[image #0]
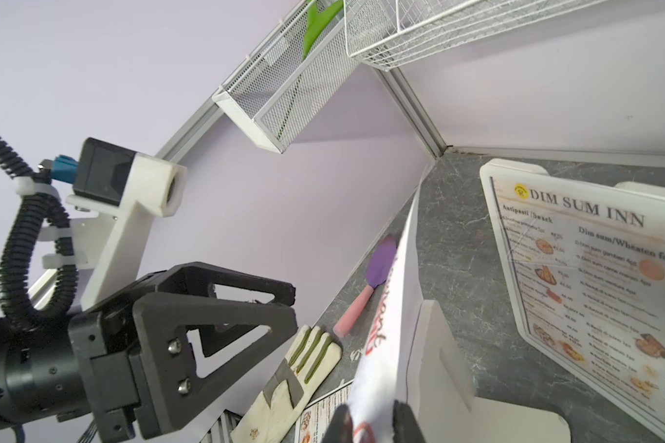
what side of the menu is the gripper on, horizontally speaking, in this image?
left

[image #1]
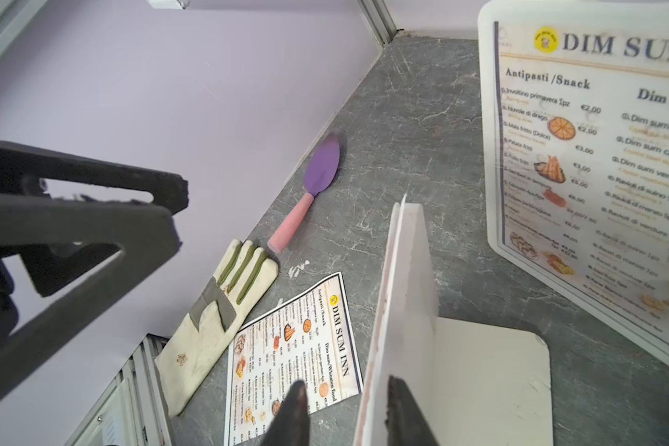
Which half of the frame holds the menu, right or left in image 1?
right

